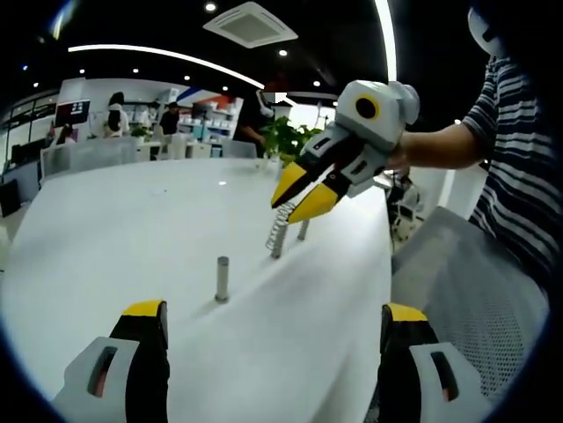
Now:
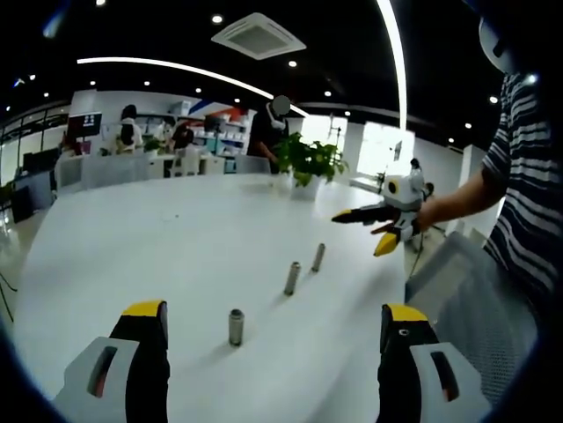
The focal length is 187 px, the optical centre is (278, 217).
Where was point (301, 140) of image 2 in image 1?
[288, 123]
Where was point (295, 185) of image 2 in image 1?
[280, 167]
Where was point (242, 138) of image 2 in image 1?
[228, 126]
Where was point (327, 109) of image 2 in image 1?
[315, 99]
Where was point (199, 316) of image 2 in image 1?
[185, 276]
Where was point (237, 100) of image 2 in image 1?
[225, 88]
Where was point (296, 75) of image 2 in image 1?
[285, 64]
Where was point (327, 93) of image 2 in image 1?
[316, 83]
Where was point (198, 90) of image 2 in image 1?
[187, 77]
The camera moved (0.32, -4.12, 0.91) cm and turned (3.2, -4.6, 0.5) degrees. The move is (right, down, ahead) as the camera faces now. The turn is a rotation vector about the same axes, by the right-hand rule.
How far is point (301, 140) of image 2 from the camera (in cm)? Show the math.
In image 1: (288, 123)
Lens distortion: too large to triangulate
Estimated depth: about 88.3 cm
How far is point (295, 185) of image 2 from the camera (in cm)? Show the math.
In image 1: (280, 167)
Lens distortion: small
With the camera's turn undone = (280, 167) rotated by (-3.2, 4.6, -0.5) degrees = (295, 178)
Parallax in y = 178 - 185 = -7 px, too small to triangulate
Estimated depth: about 90.9 cm
